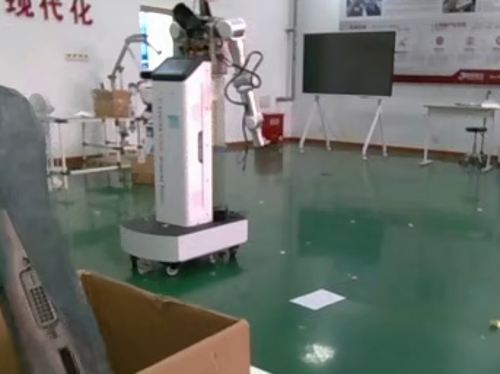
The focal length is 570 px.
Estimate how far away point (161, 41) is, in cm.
658.4
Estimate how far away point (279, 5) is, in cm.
744.1
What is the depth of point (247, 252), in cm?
377.6
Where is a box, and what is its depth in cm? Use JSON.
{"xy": [112, 104], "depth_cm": 584.5}
